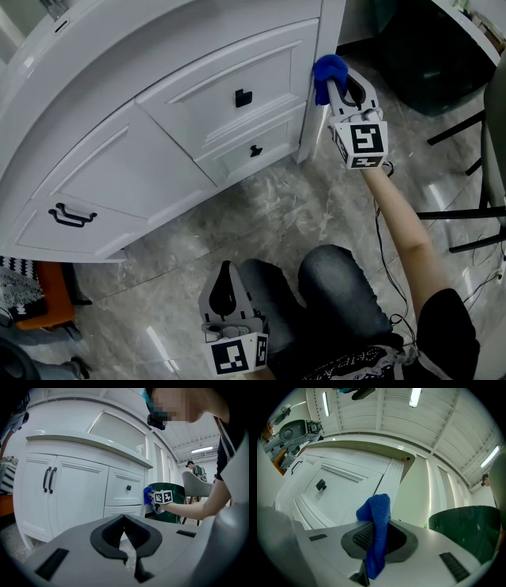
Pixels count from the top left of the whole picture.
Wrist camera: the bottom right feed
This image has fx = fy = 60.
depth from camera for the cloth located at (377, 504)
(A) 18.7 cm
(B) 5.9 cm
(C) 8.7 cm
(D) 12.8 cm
C

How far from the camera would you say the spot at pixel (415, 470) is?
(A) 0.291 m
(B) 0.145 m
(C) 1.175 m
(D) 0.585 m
C

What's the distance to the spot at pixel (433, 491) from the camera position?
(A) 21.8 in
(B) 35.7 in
B

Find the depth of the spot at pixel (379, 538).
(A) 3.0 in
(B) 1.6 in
A

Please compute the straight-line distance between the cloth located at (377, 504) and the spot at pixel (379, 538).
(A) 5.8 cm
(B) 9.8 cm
A

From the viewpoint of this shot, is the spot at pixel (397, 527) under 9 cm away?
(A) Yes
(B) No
A

